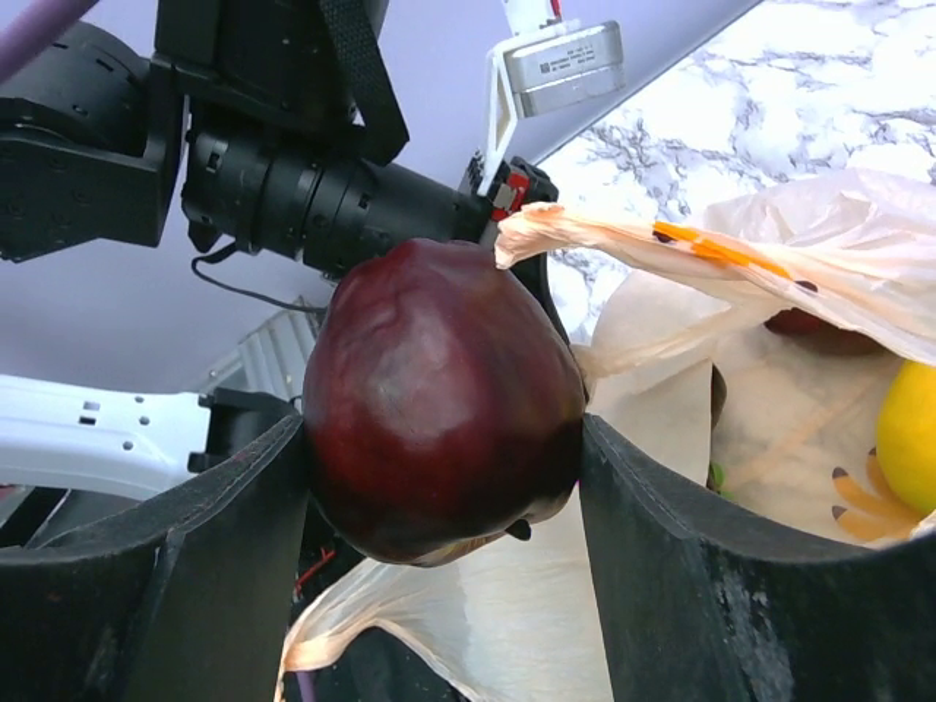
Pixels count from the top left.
Q: Report the depth value at the plastic bag at (502, 620). Answer in inches. Roughly is fine. Reply in plain English.
A: Roughly 11 inches from the viewpoint.
Q: I want to know how far the yellow fruit at (908, 413) is from the red fruit at (443, 395). Answer in inches. Roughly is fine. Reply in plain English.
A: That's roughly 12 inches.
Q: With the gripper opened to 1 inch, will the red fruit at (443, 395) fit between the fingers? Reply YES or NO.
A: NO
